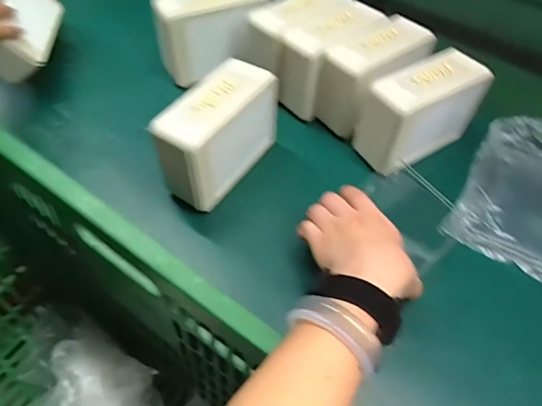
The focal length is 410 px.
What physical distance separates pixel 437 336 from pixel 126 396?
15.56 inches

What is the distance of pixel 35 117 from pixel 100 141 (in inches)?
4.01

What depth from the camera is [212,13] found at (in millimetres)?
488

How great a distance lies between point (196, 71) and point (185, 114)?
16.7 centimetres

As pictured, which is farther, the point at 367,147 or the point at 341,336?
the point at 367,147

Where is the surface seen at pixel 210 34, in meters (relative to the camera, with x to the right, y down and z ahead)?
(-0.075, -0.208, 0.501)

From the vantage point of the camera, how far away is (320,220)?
1.257 ft

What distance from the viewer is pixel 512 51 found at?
0.652 meters

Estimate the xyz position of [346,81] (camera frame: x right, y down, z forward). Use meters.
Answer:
(0.084, -0.135, 0.451)

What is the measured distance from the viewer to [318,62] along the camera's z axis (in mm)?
465

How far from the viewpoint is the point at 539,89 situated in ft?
2.100

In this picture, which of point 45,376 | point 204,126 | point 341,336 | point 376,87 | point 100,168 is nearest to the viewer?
point 341,336

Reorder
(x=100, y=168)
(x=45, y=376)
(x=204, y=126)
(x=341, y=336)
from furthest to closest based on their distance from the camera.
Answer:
(x=45, y=376) > (x=100, y=168) > (x=204, y=126) > (x=341, y=336)

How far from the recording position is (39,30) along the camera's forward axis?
50.9 centimetres

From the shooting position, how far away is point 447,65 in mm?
448

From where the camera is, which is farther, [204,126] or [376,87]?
[376,87]

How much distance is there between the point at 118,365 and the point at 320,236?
0.375m

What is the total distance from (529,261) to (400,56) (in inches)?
10.10

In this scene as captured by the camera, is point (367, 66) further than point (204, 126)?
Yes

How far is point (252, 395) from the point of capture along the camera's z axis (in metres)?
0.248

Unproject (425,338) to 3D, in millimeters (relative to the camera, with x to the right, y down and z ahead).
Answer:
(165, 143, 439)

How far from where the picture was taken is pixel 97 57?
23.05 inches

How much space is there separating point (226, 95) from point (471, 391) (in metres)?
0.383
